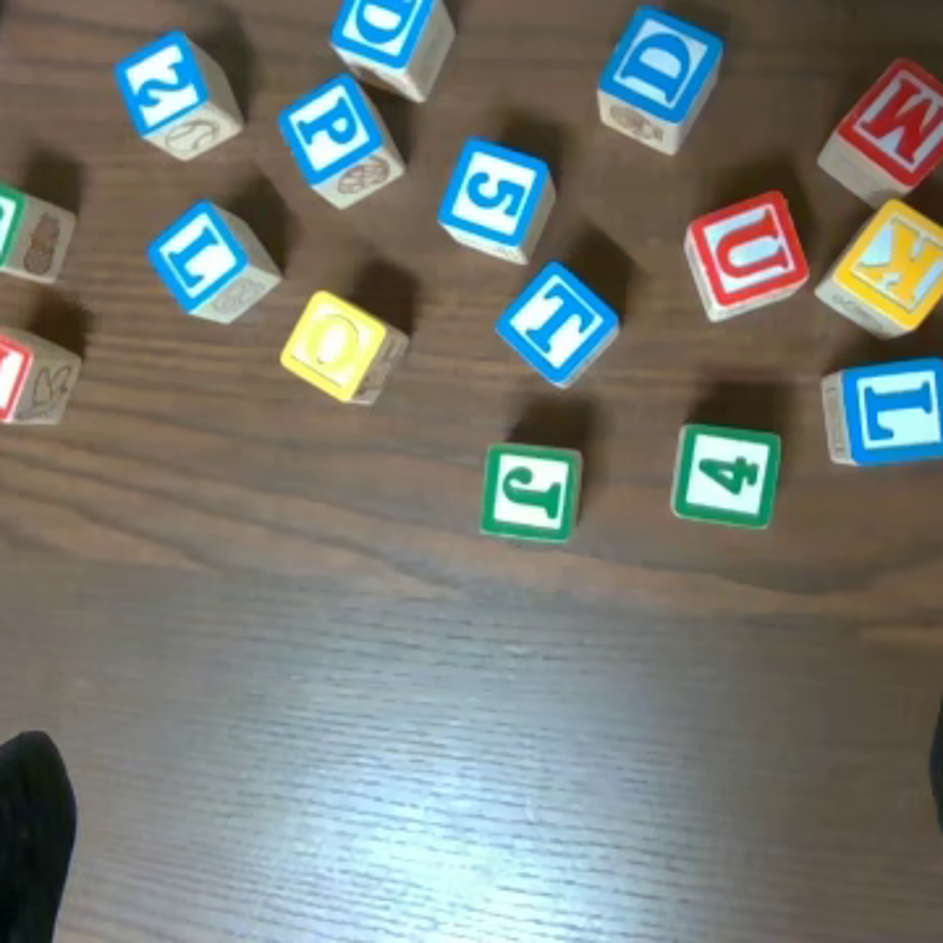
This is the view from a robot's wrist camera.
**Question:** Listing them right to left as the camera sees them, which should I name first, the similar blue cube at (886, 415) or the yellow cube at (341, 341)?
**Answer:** the similar blue cube

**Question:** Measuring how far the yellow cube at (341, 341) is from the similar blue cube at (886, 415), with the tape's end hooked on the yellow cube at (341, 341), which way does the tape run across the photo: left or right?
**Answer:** right

